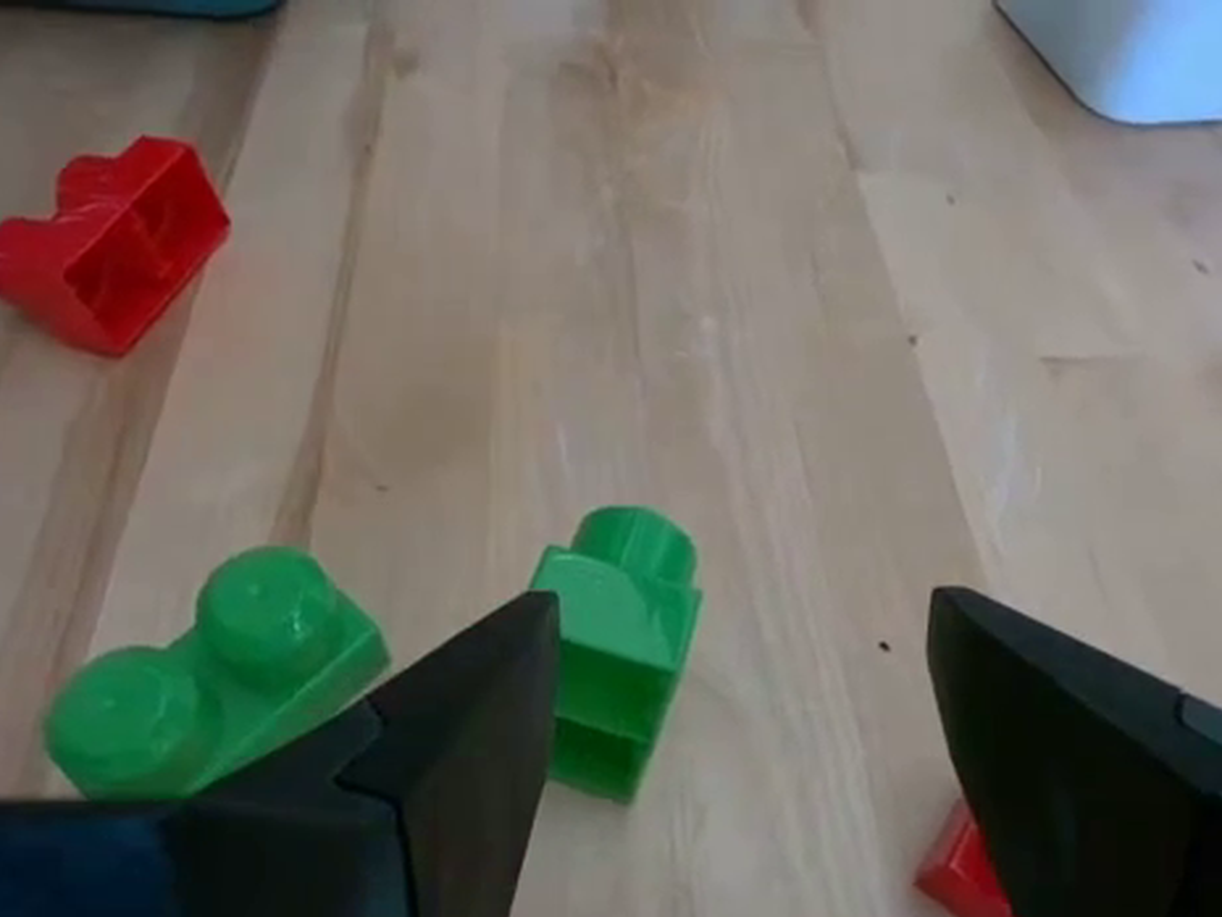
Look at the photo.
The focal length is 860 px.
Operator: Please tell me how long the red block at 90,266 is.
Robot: 67 mm.
